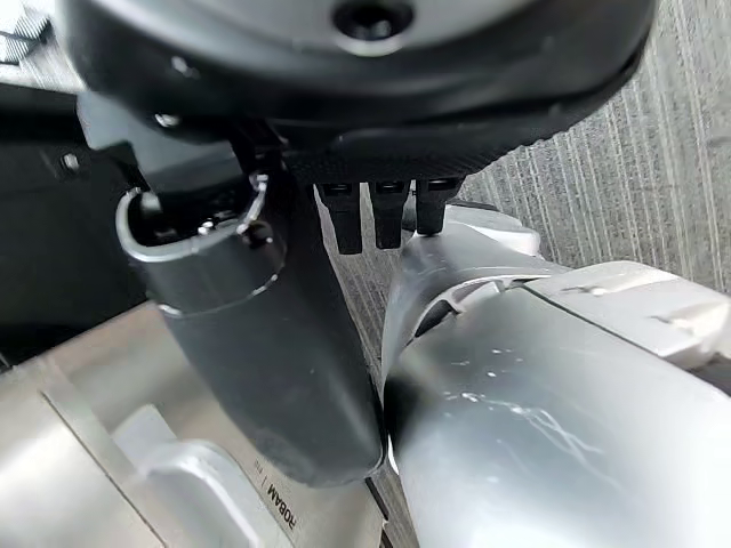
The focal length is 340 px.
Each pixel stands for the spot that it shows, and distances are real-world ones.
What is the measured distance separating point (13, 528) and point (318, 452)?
0.16 m

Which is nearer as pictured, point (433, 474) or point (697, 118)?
point (433, 474)

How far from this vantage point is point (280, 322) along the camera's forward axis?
69 mm

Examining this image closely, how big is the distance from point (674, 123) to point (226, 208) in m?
0.66

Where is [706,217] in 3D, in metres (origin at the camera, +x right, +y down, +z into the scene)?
(0.513, -0.102, 0.512)

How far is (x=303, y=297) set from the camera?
6.9 cm

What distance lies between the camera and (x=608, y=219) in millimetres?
537

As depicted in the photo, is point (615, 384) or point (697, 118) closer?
point (615, 384)

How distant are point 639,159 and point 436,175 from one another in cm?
60.1

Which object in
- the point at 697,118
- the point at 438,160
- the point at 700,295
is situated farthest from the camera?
the point at 697,118

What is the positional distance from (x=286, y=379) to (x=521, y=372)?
55 millimetres

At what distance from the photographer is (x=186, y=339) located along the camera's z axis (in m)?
0.07

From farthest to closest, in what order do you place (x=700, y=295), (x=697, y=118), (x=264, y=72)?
(x=697, y=118) > (x=700, y=295) > (x=264, y=72)

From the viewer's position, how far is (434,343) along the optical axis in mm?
99

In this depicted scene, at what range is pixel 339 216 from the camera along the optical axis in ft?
0.46

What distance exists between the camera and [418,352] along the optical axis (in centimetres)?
9.9

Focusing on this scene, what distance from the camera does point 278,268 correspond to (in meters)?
0.06

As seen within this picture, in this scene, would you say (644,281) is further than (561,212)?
No

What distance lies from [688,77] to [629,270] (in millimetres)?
576

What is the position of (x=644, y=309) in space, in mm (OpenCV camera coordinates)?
(77, 7, 94)

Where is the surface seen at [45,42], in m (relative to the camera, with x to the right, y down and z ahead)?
(-0.547, -0.416, 0.578)

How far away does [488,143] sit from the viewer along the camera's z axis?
0.197 feet

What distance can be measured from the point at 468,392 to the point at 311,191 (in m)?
0.06
